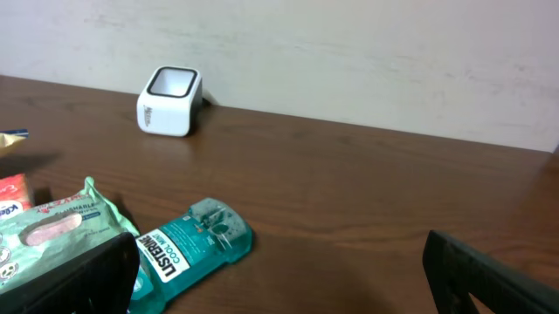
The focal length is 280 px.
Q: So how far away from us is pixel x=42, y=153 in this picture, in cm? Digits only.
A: 40.4
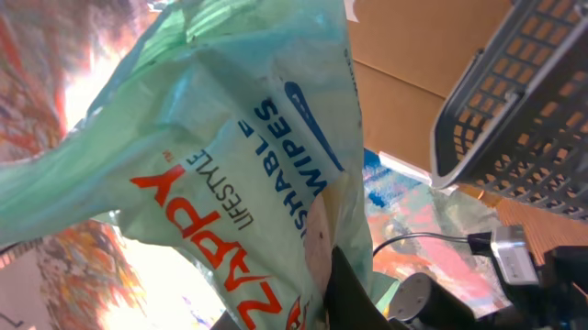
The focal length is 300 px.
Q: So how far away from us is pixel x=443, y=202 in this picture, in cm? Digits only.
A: 87.9
